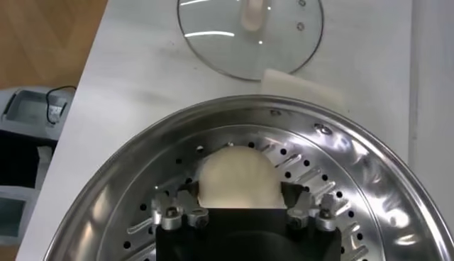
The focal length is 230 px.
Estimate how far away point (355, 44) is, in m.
0.459
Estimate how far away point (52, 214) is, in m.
0.348
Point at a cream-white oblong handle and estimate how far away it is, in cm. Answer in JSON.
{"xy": [256, 22], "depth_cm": 42.0}
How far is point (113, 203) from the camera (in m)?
0.206
